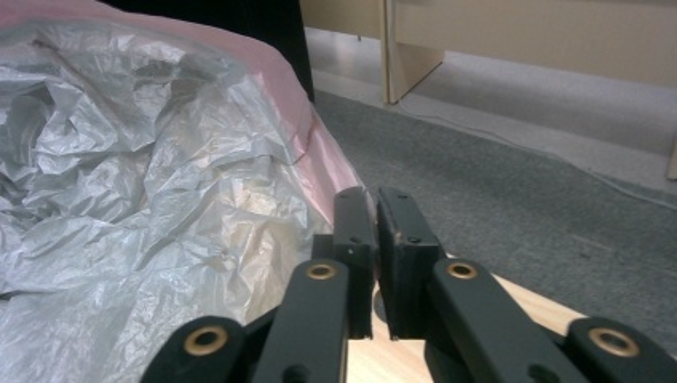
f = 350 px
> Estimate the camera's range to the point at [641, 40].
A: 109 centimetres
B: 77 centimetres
A
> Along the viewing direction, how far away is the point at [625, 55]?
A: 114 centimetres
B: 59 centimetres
A
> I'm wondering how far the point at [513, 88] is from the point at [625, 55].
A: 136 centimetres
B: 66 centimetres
B
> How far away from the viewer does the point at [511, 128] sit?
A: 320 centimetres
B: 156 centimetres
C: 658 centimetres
B
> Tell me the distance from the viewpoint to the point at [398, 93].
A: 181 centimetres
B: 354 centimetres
A
